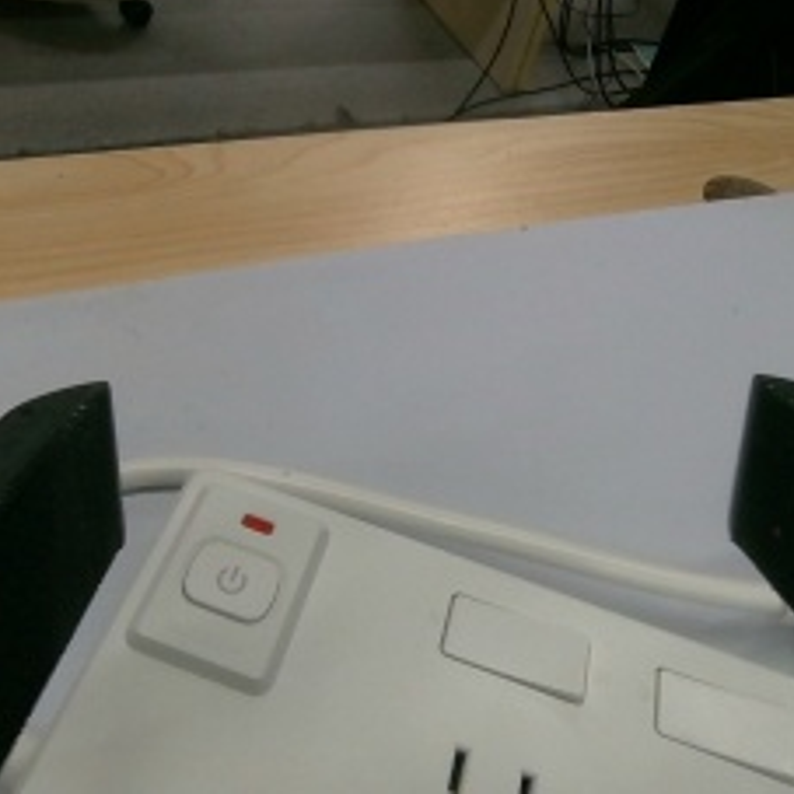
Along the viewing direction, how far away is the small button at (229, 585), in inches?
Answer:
5.9 inches, roughly.
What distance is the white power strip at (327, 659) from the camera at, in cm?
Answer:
It's 14.6 centimeters away.
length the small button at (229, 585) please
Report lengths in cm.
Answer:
1.8 centimeters end to end.
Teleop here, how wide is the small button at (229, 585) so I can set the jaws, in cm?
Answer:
Looks like 1.2 centimeters.
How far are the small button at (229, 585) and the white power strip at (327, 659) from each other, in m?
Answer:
Roughly 0.024 meters in a straight line.
